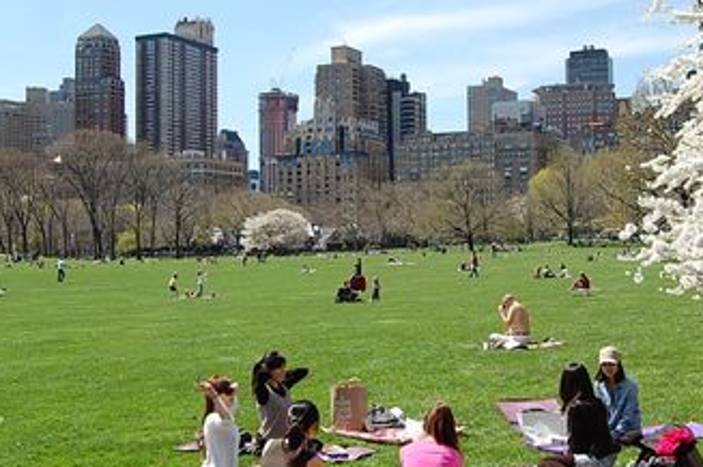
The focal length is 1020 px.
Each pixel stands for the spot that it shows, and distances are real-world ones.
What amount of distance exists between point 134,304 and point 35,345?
14953mm

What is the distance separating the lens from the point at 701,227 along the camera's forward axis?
13.2 meters

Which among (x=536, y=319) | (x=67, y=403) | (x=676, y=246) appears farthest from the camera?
(x=536, y=319)

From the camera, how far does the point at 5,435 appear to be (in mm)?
14332

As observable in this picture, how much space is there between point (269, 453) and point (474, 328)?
17417 millimetres

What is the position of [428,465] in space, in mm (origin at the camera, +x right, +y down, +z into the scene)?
(671, 2003, 8807)

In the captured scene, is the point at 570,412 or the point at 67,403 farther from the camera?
the point at 67,403

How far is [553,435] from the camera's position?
497 inches

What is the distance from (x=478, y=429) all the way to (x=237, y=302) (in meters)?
27.1

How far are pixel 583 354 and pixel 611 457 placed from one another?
380 inches

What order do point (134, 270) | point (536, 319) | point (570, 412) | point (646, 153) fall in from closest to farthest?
point (570, 412) → point (536, 319) → point (646, 153) → point (134, 270)

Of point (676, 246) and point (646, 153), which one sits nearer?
point (676, 246)

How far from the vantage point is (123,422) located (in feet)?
48.8

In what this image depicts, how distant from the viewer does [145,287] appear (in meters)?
53.8

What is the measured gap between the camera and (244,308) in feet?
119

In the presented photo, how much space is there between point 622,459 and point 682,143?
6115 mm

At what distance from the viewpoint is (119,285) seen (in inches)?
2224

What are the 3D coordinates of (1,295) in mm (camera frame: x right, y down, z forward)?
(-16449, 2914, 48540)

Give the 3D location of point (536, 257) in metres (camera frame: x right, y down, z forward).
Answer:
(14.25, 1.82, 77.77)

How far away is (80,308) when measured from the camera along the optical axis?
127 ft

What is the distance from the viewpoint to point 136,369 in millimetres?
20663

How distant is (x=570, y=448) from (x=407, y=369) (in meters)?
8.26

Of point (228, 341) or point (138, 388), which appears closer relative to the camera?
point (138, 388)
